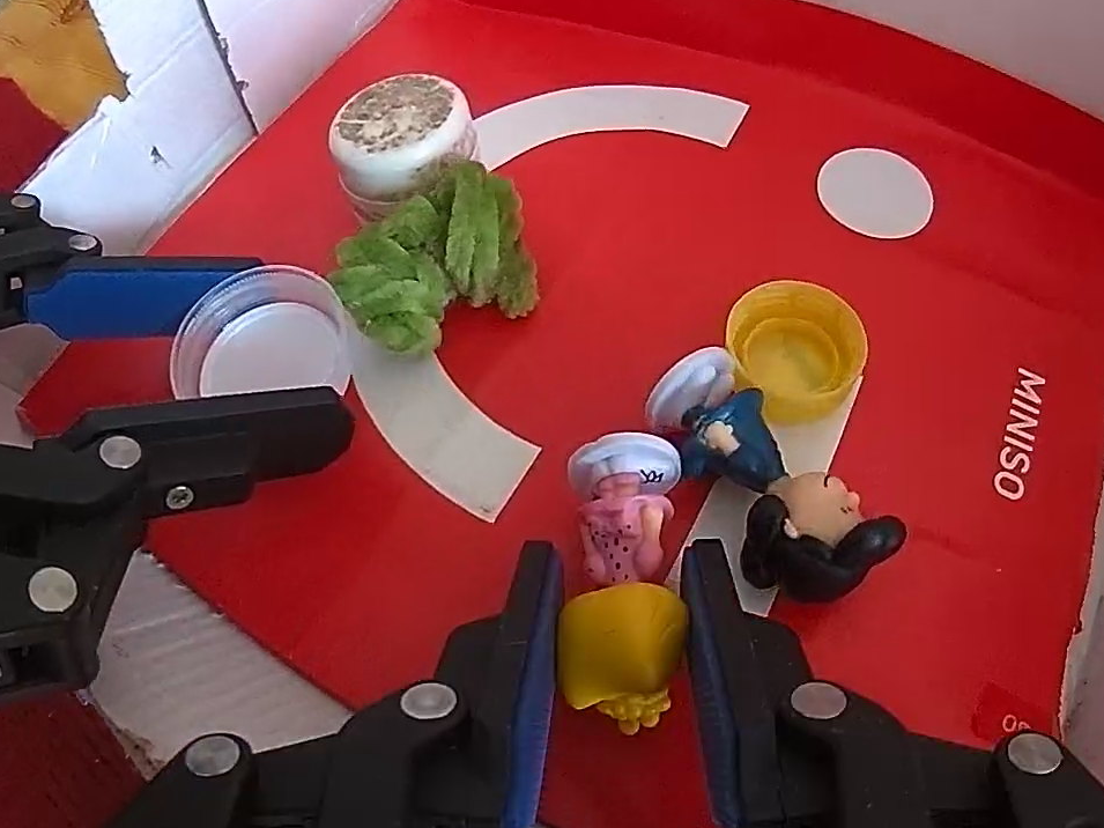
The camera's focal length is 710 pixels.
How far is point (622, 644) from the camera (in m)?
0.100
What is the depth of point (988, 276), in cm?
16.3
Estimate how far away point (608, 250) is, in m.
0.171
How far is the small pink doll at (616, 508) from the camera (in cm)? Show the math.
Real size ≈ 1.6 cm
Edges: (578, 512), (670, 503)
Apparent size = √((670 - 578)² + (512 - 503)²) = 92 px
Depth = focal length × real size / apparent size = 710 × 1.6 / 92 = 12.3 cm
